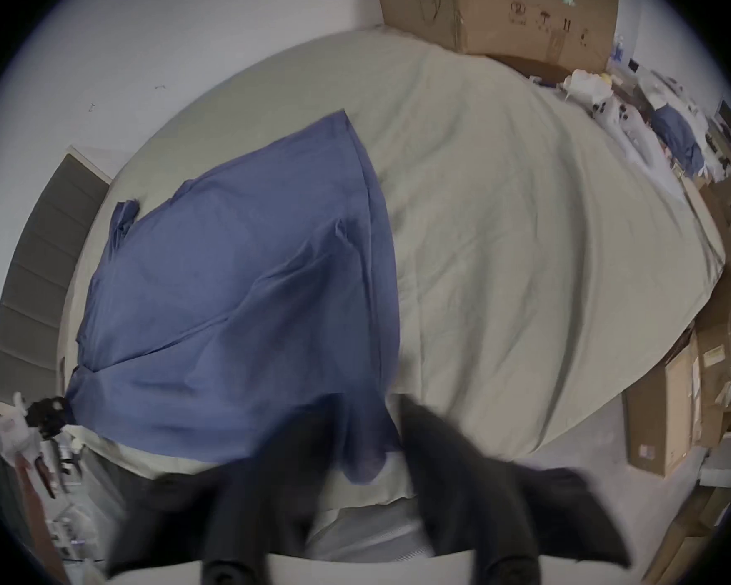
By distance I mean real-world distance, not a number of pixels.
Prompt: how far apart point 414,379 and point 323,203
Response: 6.1 in.

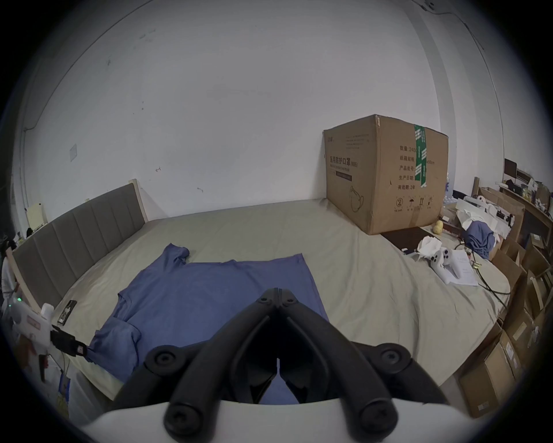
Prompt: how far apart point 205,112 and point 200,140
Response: 7.9 in.

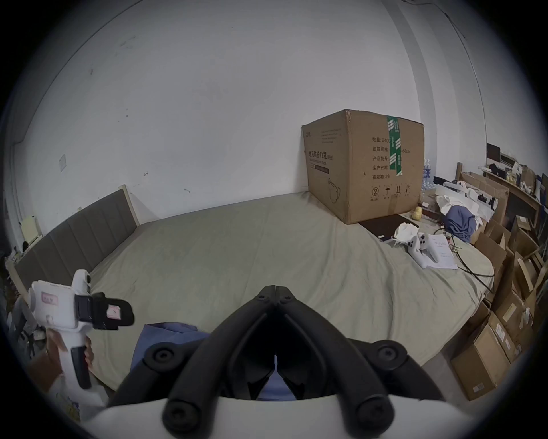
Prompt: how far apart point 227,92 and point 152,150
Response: 27.5 in.

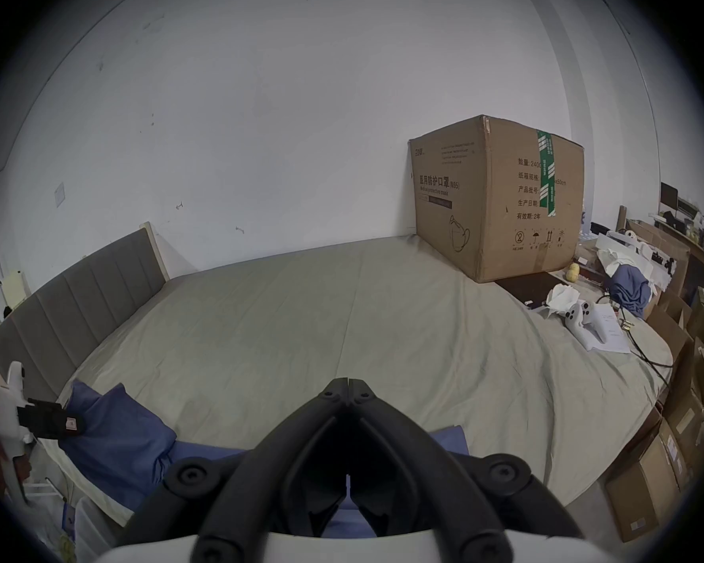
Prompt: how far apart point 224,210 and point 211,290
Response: 18.2 in.

